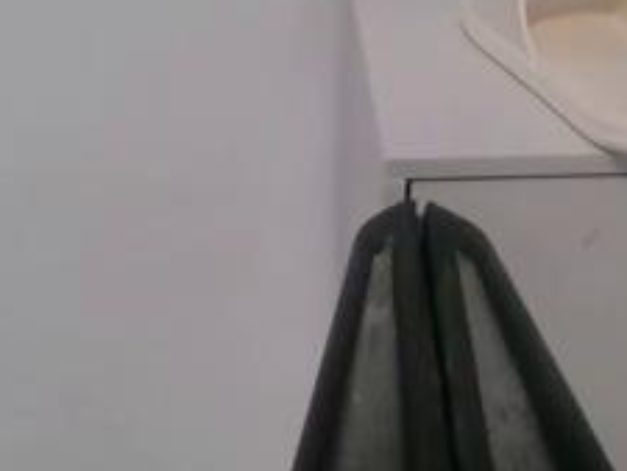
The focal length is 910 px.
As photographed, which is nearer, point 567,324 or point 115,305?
point 567,324

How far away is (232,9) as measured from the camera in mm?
518

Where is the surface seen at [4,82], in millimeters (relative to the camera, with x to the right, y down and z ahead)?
(-178, -88, 532)

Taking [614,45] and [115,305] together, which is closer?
[614,45]

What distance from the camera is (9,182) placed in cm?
56.6

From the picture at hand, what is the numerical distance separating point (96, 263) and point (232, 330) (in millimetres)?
103

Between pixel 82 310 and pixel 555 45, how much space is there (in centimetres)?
38.1

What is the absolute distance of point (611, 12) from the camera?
39.0cm

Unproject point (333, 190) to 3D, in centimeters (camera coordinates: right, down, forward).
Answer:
(1.3, -2.8, 57.8)

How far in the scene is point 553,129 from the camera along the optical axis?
32.7 centimetres

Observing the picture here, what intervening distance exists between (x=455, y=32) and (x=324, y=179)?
18.4cm

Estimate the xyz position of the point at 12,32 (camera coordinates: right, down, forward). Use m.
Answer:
(-0.168, -0.113, 0.518)

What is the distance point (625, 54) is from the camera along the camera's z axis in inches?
14.12

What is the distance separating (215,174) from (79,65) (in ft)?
0.34

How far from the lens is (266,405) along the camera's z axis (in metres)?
0.67

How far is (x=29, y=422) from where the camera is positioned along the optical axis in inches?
26.45

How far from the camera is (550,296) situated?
34.4cm

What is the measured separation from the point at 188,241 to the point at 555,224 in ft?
1.04

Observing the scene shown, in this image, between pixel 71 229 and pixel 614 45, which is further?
pixel 71 229

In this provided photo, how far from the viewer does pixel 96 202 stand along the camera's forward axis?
57.7 cm

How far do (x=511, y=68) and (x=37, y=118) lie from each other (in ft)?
0.99
